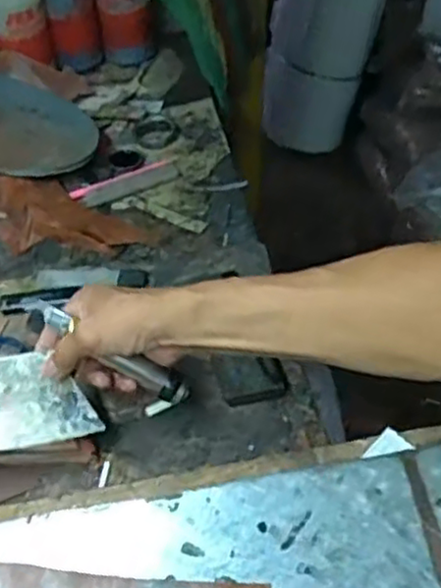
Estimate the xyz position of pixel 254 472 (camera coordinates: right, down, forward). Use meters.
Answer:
(0.026, 0.136, 0.533)

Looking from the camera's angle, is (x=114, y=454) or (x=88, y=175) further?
(x=88, y=175)

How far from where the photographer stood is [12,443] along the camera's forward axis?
54.7 centimetres

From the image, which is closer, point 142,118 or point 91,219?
point 91,219

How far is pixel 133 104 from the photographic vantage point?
0.950 meters

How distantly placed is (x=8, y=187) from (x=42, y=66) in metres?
0.209

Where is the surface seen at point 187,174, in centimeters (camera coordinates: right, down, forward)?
(-4.0, -14.1, 85.1)

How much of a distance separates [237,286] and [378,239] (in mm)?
1316

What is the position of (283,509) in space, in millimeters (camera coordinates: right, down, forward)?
(46, 157, 507)

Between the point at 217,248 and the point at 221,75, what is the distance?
0.321 meters

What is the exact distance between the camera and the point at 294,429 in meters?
0.590

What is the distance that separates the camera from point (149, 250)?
2.505 feet

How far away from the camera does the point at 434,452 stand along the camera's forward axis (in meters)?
0.525

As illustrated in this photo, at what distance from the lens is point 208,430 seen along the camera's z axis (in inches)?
23.37

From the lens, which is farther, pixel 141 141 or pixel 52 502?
pixel 141 141

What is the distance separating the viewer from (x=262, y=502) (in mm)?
512

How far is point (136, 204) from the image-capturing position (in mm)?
828

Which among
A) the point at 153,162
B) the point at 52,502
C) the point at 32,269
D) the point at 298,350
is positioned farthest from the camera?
the point at 153,162

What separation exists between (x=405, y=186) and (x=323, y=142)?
1.787ft

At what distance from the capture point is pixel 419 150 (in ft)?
6.274

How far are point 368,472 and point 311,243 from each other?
1.603 metres

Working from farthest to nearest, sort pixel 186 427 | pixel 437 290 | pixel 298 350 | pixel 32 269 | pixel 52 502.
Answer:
pixel 32 269 > pixel 186 427 > pixel 52 502 > pixel 298 350 > pixel 437 290

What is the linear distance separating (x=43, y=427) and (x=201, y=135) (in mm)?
466
